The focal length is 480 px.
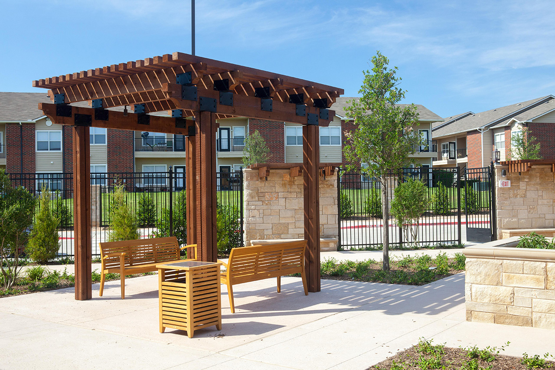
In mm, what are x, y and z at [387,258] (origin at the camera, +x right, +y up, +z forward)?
(2277, -1512, 9969)

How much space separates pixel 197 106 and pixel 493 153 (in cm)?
3803

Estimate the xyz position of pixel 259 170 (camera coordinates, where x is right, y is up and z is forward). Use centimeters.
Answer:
(-47, 40, 1295)

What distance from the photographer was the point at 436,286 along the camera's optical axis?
27.4 feet

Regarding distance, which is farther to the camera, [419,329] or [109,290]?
[109,290]

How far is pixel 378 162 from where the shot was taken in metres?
9.84

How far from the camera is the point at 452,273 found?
31.8ft

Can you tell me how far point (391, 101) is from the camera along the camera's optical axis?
9.84 m

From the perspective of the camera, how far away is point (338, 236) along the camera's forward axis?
46.4 feet

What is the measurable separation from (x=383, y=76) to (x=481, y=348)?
6198 mm

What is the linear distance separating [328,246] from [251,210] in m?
2.59

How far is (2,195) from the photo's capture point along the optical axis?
866cm

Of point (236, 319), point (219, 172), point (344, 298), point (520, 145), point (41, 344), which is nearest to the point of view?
point (41, 344)

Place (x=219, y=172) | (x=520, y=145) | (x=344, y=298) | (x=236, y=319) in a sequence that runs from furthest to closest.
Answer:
1. (x=520, y=145)
2. (x=219, y=172)
3. (x=344, y=298)
4. (x=236, y=319)

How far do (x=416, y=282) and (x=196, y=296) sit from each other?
461 centimetres

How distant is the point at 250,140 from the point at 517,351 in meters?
30.3

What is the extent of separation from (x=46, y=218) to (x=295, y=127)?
26460 millimetres

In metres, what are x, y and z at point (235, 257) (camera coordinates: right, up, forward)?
(-0.60, -1.03, 6.88)

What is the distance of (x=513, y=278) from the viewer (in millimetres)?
5844

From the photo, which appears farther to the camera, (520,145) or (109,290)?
(520,145)

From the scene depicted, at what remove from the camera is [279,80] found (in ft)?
23.9

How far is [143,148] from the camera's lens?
37.4m

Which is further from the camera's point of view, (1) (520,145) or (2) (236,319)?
(1) (520,145)
